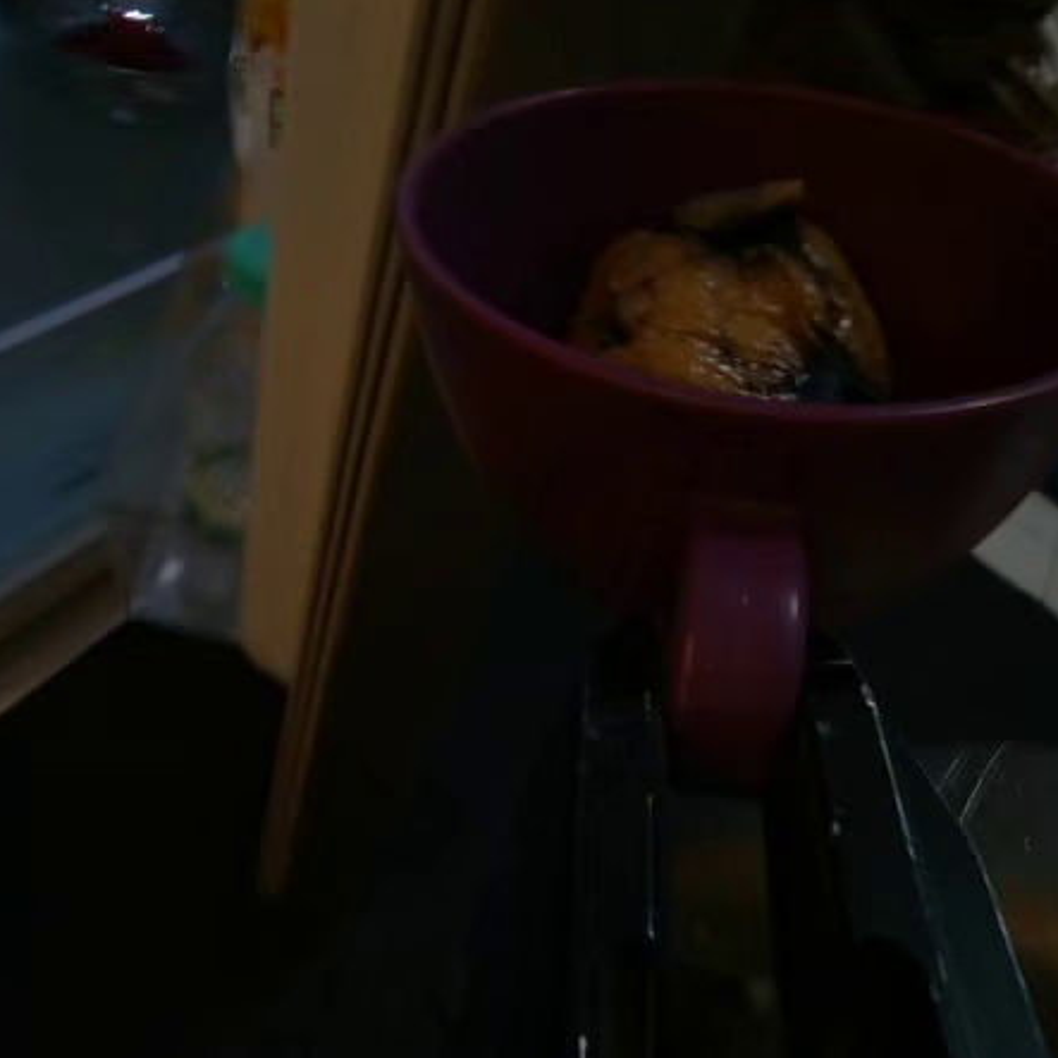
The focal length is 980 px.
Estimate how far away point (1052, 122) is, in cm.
90.2
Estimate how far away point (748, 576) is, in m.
0.086
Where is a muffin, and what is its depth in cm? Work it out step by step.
Pixel: (727, 294)
Edges: (586, 290), (863, 290)
Size in the image = 863 - 586 = 277 px
Real size: about 4.3 cm
Distance = focal length * real size / size in the image = 980 * 4.3 / 277 = 15.2 cm
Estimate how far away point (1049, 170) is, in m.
0.142
